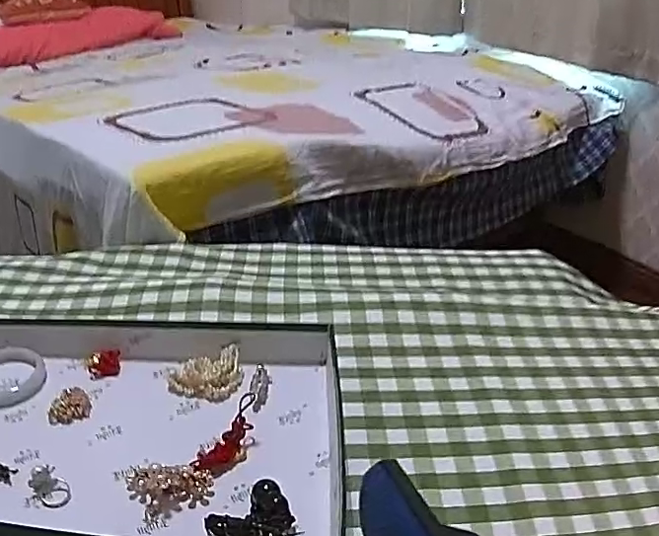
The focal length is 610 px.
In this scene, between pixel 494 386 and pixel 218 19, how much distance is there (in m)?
2.718

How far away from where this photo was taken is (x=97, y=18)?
7.037 feet

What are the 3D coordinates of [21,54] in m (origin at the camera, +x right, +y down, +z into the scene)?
(-1.060, -0.802, 1.885)

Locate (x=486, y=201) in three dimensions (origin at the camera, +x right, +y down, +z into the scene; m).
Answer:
(0.322, -0.133, 1.190)

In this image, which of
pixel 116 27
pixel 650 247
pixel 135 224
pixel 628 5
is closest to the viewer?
pixel 135 224

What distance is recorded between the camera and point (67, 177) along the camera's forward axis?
2.565 feet

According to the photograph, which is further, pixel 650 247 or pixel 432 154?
pixel 650 247

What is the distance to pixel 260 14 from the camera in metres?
2.545

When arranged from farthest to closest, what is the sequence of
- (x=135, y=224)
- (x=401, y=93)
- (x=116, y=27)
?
(x=116, y=27) → (x=401, y=93) → (x=135, y=224)

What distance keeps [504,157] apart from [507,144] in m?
0.037

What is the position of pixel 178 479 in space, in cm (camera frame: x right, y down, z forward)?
(-9.1, 13.2, 35.3)

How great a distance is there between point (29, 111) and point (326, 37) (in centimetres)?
126.9

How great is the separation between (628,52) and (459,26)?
603 millimetres

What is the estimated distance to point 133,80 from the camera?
1294mm

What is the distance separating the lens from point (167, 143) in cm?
78.8

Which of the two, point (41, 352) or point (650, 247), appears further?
point (650, 247)

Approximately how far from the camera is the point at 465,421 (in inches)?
16.67

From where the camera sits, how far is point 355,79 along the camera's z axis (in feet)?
4.347

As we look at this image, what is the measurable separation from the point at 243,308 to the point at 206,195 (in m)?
0.241

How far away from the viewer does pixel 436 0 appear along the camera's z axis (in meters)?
1.825

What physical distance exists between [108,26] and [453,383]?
2176 mm

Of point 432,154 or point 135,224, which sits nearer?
point 135,224

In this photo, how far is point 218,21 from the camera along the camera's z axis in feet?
9.068
